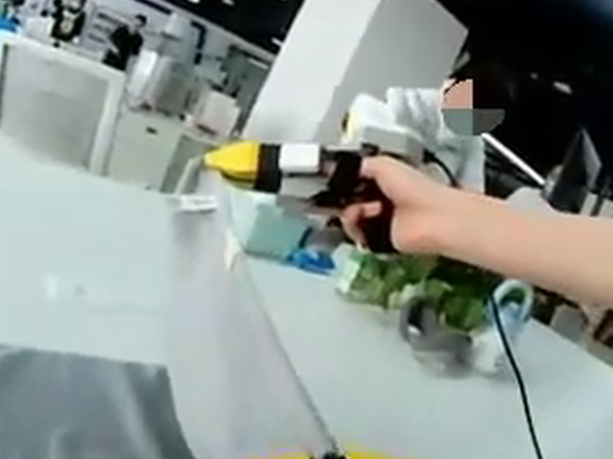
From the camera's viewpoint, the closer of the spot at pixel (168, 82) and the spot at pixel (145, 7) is the spot at pixel (168, 82).
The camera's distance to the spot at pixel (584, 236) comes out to thirty-four centimetres.
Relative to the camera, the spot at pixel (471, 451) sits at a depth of fifty-seven centimetres.
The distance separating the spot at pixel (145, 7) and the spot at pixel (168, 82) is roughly three hundred twenty-three centimetres.
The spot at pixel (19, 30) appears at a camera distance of two hundred fifty-eight centimetres.
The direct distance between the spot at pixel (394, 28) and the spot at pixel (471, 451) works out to three hundred forty-seven centimetres.
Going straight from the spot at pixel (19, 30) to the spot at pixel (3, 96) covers two hundred four centimetres.
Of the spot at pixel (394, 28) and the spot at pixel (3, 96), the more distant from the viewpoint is the spot at pixel (394, 28).
